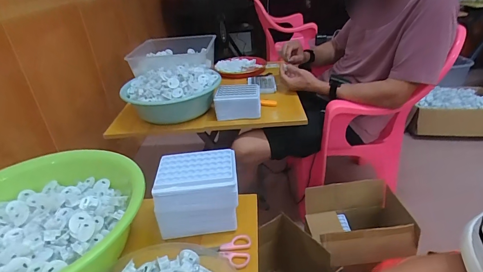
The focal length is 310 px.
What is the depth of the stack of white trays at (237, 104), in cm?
93.7
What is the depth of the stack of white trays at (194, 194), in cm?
53.5
